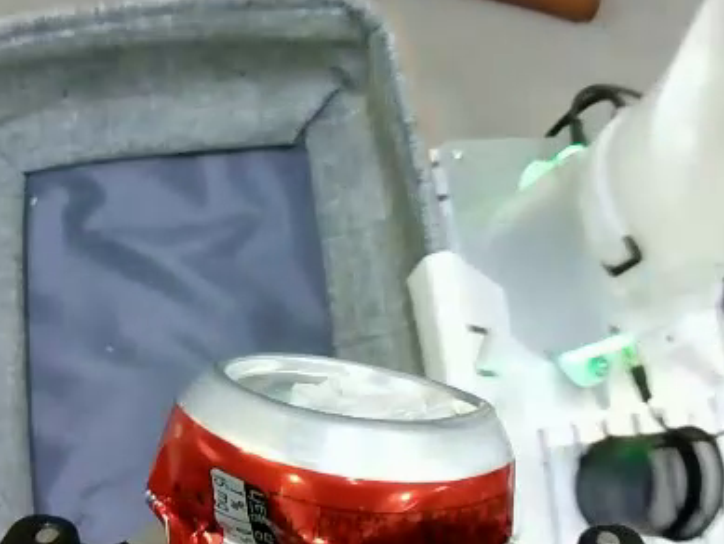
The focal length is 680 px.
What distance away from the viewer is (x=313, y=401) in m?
0.11

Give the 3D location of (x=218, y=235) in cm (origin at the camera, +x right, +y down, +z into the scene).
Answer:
(-7.5, -2.0, 34.9)

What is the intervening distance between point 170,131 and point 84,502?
198 mm

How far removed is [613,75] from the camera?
5.019 feet

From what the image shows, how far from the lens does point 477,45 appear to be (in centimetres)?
147.3

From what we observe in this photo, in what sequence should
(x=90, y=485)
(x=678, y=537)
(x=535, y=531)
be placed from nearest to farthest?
(x=90, y=485) < (x=678, y=537) < (x=535, y=531)

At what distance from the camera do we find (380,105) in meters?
0.32

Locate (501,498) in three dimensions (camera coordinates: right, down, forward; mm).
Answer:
(24, 37, 108)

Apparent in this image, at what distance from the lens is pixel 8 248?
31.7cm

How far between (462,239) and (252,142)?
20.5cm

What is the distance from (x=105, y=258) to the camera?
33.4 cm

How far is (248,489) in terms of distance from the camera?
0.10m

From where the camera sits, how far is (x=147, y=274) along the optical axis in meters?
0.34

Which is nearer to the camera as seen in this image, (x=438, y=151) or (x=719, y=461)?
(x=719, y=461)

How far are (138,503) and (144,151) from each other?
186mm

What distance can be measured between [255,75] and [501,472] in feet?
0.91

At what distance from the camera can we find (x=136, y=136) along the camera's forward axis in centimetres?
34.4

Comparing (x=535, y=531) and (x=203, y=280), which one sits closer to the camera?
(x=203, y=280)

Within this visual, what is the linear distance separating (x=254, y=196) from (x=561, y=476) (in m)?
0.33

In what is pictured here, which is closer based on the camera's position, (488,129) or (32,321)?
(32,321)

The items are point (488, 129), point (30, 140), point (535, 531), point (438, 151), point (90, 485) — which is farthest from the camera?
point (488, 129)

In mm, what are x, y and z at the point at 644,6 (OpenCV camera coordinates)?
(781, -719, 1636)

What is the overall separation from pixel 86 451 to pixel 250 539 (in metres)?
0.24
